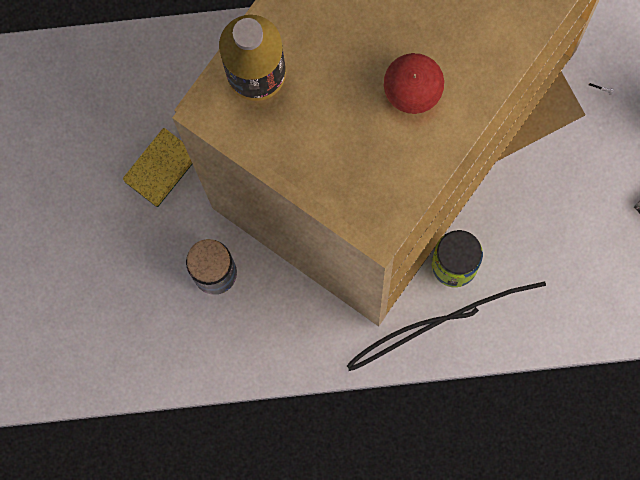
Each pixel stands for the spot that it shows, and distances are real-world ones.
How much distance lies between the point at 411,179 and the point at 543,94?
0.669 m

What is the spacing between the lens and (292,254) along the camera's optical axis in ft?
8.610

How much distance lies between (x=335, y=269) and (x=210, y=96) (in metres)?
0.373

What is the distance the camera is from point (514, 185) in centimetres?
276.7

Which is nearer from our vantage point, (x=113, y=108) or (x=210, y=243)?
(x=210, y=243)

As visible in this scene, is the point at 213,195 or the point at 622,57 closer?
the point at 213,195

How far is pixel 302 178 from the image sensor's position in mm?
2149

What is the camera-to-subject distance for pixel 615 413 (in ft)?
11.071

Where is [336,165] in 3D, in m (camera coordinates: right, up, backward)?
(0.018, 0.081, -2.151)

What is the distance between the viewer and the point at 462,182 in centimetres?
254.9

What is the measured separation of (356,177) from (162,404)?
701 millimetres

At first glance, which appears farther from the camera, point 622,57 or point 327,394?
point 327,394

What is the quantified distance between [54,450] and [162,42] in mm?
889

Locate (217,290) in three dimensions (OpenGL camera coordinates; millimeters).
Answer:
(-139, -69, -2705)

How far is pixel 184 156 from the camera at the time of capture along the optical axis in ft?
9.036

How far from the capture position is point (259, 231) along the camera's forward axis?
8.644 ft

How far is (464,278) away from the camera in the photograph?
8.703 feet
